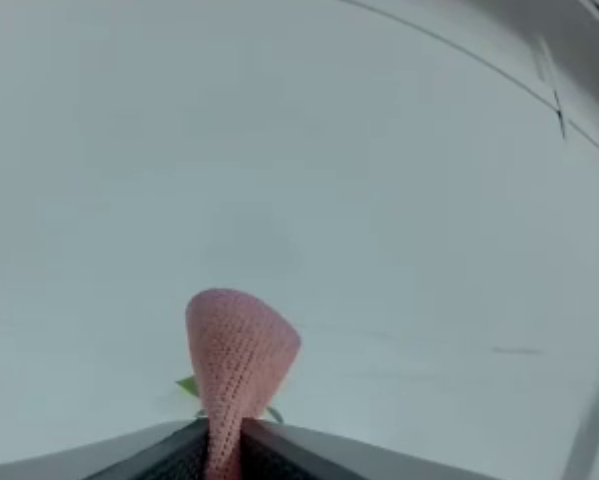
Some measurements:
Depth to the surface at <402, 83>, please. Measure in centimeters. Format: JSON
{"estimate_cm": 95.6}
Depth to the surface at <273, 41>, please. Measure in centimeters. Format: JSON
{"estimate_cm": 84.1}
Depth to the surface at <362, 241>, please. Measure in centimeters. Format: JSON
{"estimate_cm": 80.2}
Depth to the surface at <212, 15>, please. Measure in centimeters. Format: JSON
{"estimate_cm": 80.1}
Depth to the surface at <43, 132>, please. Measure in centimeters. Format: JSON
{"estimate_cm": 59.7}
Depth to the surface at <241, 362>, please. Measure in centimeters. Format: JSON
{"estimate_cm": 10.6}
